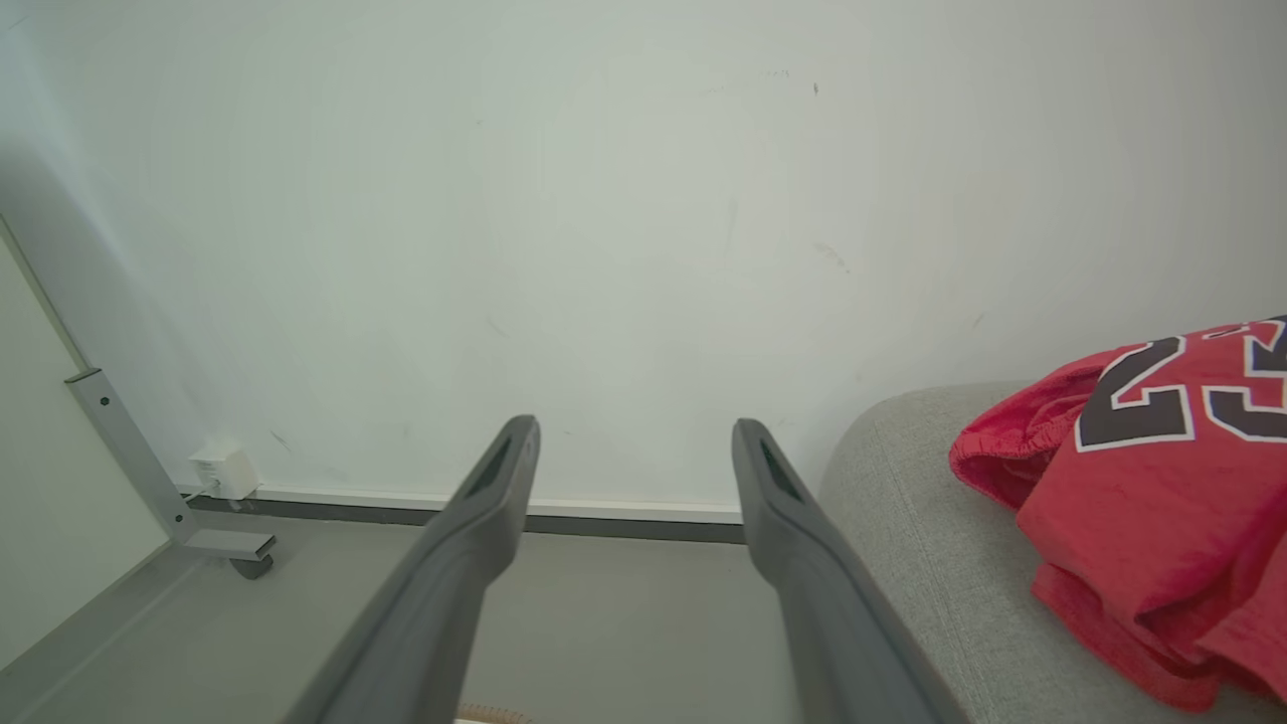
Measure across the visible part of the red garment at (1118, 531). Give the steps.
True span: about 15.1 cm
Opposite edges: (1118, 349), (1118, 670)
Span in the image = 670 - 349 = 321 px
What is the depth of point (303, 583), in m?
0.731
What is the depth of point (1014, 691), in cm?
21.5
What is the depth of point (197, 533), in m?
0.754
